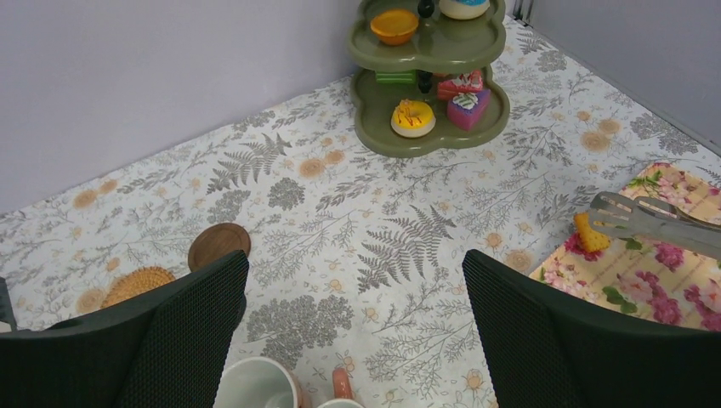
Checking the mug @ (x=258, y=386) against the yellow-iced donut @ (x=414, y=118), the one with less depth is the mug.
The span of the yellow-iced donut @ (x=414, y=118) from edge to edge is 68 millimeters.
A string stretched from the rose-print tray @ (x=644, y=278) to the floral cloth @ (x=364, y=221) would measure 342 millimeters.
